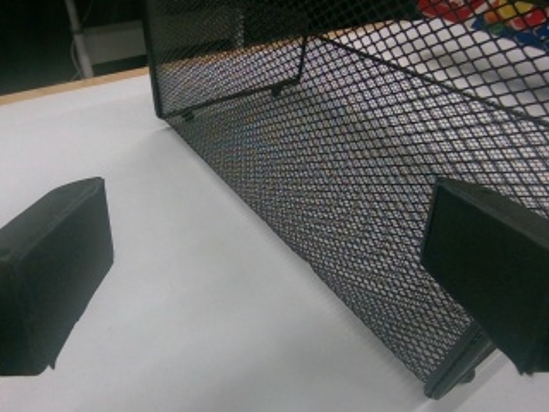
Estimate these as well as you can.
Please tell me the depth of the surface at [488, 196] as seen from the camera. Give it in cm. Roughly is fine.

~9 cm

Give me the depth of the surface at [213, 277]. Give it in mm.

~219 mm

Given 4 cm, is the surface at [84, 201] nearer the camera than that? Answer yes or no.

No

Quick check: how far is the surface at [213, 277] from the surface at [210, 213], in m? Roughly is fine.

~0.06 m

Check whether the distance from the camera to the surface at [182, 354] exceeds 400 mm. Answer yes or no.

No

